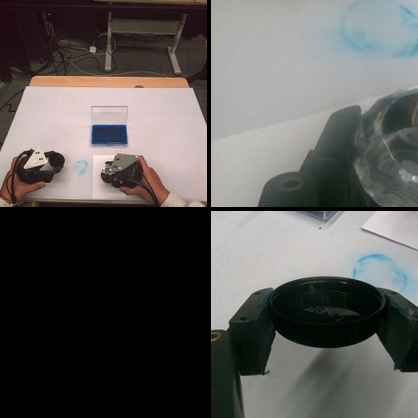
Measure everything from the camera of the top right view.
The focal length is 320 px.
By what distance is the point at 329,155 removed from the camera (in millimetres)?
78

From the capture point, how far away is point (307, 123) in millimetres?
149

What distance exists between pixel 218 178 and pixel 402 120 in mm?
87

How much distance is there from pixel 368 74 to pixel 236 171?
7.7 cm

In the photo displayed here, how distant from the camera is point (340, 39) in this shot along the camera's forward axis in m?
0.175

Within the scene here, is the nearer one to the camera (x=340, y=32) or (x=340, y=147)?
(x=340, y=147)

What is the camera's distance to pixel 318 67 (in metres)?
0.166

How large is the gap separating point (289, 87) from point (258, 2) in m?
0.062

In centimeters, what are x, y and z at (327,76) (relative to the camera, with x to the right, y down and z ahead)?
(0.7, -1.4, 16.3)

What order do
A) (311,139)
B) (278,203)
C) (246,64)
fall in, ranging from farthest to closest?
(246,64)
(311,139)
(278,203)

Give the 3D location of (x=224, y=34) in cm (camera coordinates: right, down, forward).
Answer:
(-4.5, -3.6, 18.1)

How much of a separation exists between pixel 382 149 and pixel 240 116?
0.290 ft

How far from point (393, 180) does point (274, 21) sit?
0.431 feet

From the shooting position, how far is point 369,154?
8.3cm

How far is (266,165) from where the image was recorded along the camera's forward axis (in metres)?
0.140

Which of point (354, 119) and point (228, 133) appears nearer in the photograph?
point (354, 119)

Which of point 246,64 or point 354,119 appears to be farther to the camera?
point 246,64

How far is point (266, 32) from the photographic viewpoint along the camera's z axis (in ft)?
0.592

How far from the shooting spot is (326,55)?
170 millimetres

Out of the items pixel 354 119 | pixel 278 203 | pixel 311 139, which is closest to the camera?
pixel 278 203

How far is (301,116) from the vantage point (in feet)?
0.498

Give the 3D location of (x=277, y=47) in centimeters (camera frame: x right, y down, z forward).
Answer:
(-1.8, -2.9, 17.5)
